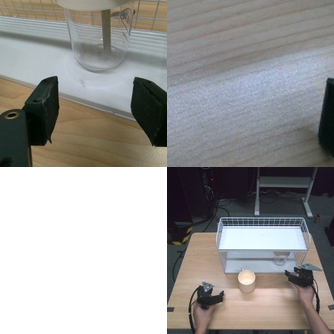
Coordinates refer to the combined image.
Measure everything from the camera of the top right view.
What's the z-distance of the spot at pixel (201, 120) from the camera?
4 inches

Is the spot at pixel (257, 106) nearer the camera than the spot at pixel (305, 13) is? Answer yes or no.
Yes

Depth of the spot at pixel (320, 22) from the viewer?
5 inches

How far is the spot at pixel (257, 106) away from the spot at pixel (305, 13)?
2 inches

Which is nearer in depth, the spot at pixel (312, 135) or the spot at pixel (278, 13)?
The spot at pixel (312, 135)

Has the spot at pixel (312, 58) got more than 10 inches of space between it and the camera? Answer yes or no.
No

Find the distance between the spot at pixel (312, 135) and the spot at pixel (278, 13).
2 inches

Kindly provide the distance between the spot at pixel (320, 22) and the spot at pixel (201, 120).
3 inches

